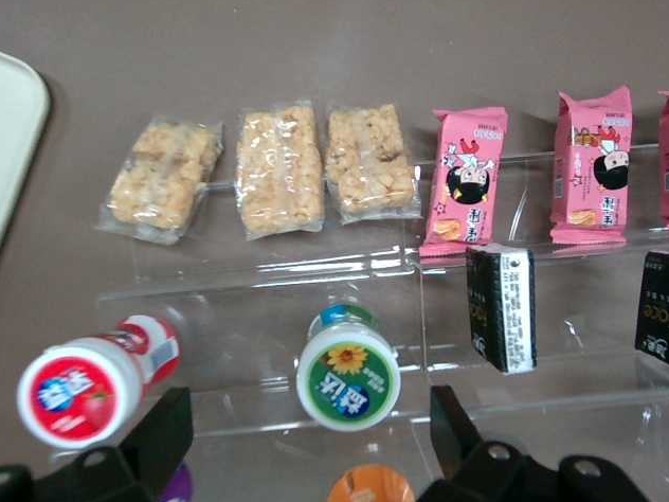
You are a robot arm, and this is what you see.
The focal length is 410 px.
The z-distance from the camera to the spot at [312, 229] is 324mm.
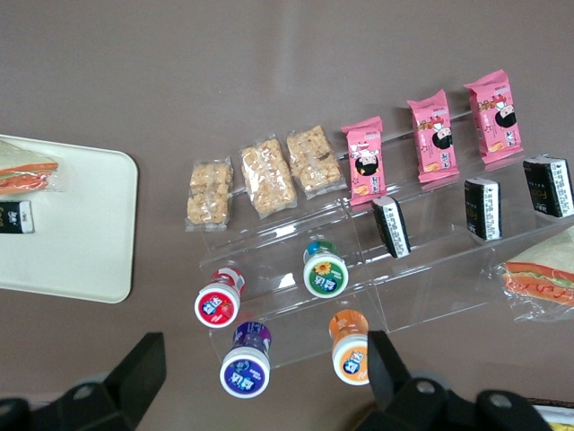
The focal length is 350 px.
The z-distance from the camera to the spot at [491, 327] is 611mm.
